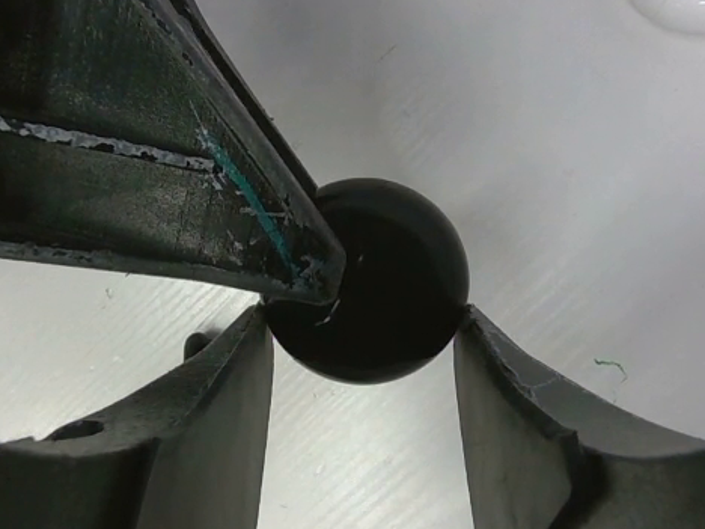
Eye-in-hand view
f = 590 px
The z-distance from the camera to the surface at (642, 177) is 17.4 centimeters.
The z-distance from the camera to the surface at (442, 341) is 13.5 centimeters.
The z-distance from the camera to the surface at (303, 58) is 19.6 centimeters.
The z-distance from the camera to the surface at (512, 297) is 18.6 centimeters.
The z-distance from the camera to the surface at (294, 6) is 19.5 centimeters.
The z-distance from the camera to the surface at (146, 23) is 10.5 centimeters.
